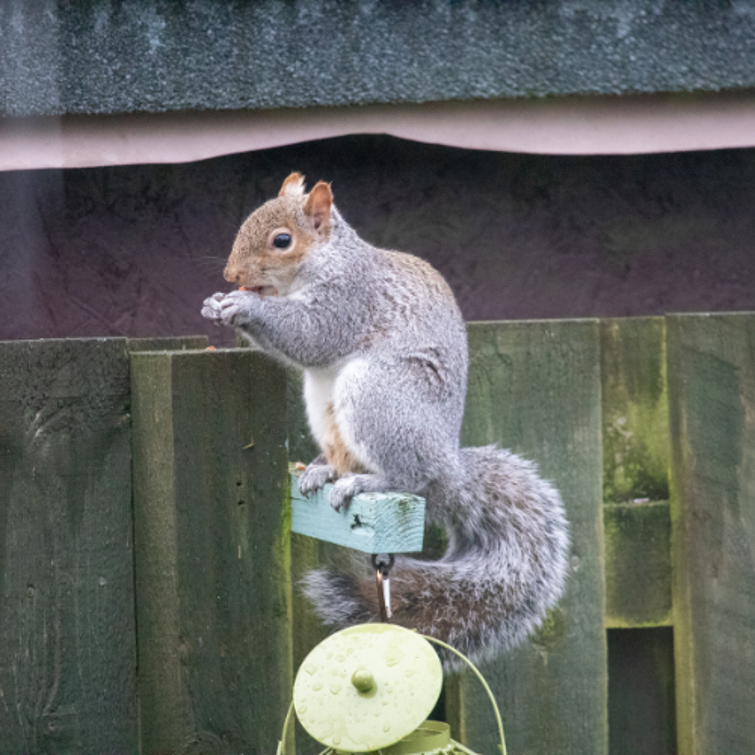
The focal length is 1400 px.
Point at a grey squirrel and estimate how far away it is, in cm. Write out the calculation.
Location: (393, 423)
Edge pixels: (275, 201), (515, 640)
Size in the image = sqrt((515 - 275)**2 + (640 - 201)**2) = 500 px
Real size ~ 27.0 cm
Depth = focal length * real size / size in the image = 1400 * 27.0 / 500 = 75.6 cm
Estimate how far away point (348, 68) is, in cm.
82.0
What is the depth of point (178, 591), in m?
0.679
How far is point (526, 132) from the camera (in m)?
0.855
